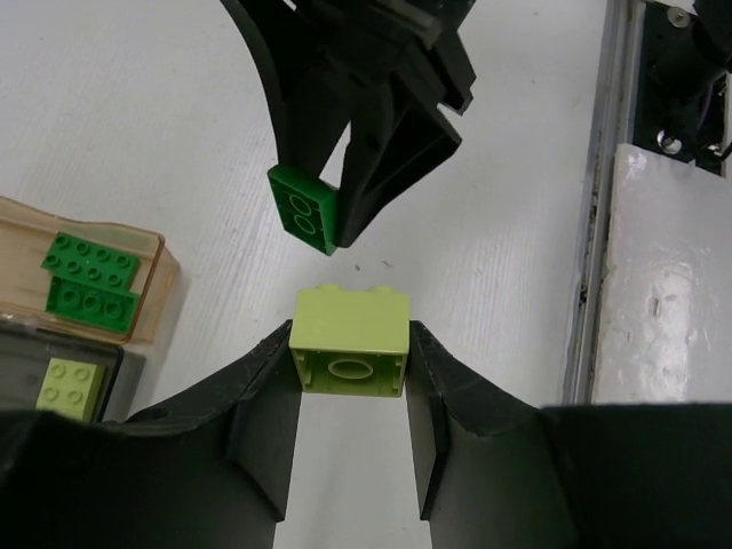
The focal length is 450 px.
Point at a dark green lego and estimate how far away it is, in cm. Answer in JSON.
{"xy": [100, 308], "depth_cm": 34.2}
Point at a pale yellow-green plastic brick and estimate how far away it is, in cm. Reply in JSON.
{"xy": [349, 336], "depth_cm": 12.0}
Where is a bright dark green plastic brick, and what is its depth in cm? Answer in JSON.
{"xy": [303, 197], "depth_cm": 20.7}
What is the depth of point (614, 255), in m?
0.450
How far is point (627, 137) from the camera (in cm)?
47.9
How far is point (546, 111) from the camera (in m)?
0.475
